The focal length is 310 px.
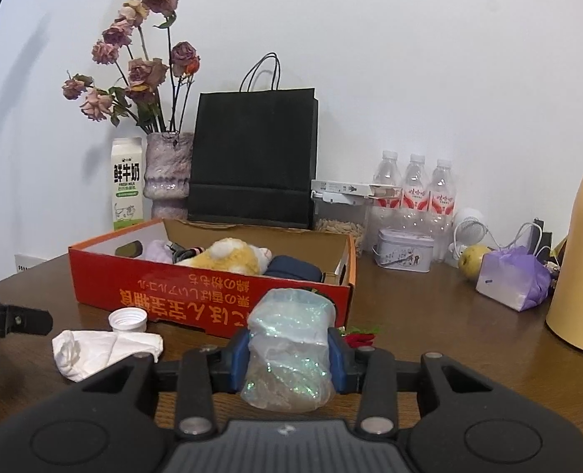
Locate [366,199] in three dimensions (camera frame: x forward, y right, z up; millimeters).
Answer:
(554, 137, 70)

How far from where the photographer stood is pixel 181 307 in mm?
280

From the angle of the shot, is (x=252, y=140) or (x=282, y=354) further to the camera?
(x=252, y=140)

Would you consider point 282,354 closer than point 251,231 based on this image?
Yes

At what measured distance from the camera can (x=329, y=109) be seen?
643 millimetres

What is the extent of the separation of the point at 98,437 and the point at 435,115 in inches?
28.88

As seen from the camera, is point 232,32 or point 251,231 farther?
point 232,32

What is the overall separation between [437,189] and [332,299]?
18.58 inches

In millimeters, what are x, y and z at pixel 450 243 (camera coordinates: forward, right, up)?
(617, 348, -9)

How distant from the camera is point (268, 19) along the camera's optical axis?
617 millimetres

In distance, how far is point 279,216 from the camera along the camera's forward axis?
59.1 cm

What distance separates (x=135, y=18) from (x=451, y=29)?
2.325ft

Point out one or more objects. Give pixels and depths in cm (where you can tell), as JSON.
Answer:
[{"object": "pear", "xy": [472, 260], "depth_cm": 48.0}, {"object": "tin", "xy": [403, 251], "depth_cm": 53.9}, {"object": "tissue", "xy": [100, 351], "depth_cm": 20.3}, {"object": "purple pouch", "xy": [514, 280], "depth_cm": 38.3}, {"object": "box", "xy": [204, 295], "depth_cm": 27.2}, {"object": "clear iridescent plastic bag", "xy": [289, 349]}]

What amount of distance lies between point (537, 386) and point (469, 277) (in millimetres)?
309

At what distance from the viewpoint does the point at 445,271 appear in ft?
1.834

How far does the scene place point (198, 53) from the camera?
0.660 meters

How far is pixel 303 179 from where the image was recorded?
1.859 feet

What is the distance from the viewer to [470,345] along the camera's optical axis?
0.285 m
